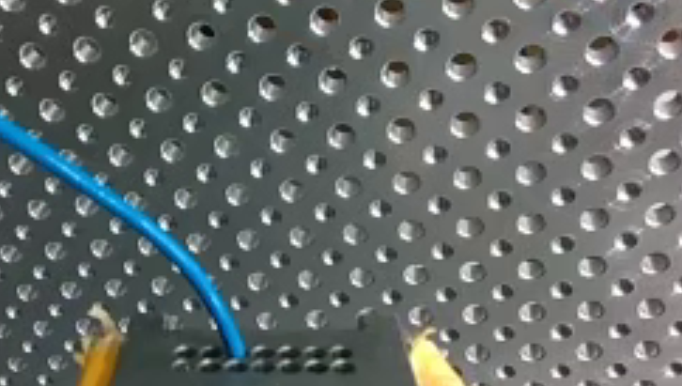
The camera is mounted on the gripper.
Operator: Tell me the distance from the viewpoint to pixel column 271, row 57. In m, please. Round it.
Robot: about 0.28 meters
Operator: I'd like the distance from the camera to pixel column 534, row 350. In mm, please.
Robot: about 336 millimeters
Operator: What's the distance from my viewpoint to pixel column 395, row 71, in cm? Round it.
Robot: about 28 centimeters
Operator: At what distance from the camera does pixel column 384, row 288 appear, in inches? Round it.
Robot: about 13 inches
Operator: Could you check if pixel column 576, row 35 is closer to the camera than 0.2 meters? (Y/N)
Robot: N
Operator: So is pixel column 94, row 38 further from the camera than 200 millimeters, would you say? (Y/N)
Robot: Y
